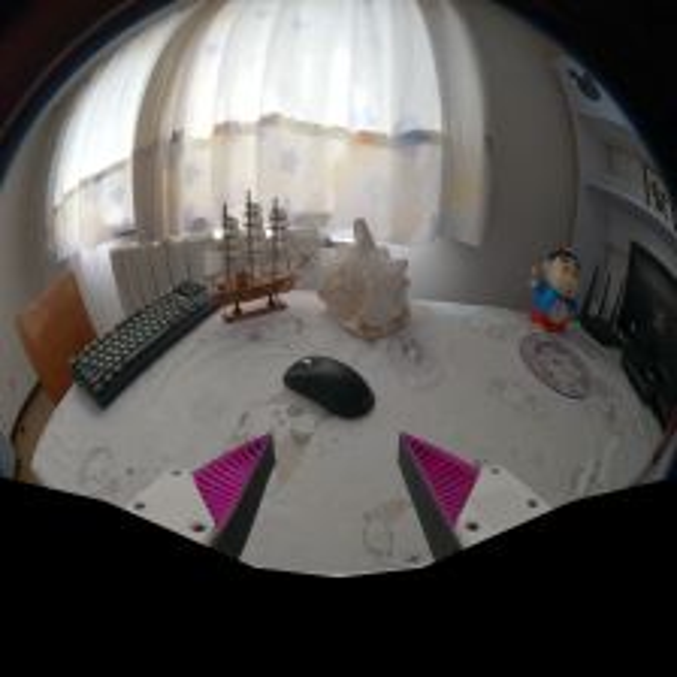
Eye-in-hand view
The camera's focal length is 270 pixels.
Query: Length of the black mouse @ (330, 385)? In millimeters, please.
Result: Probably 116 mm.
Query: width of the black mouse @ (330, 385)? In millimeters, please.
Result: Approximately 61 mm.
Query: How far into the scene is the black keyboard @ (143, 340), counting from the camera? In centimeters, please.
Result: 34.7 cm.
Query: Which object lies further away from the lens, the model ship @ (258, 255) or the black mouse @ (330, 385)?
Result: That's the model ship.
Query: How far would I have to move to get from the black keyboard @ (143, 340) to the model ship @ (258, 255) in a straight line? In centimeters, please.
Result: 25.1 cm
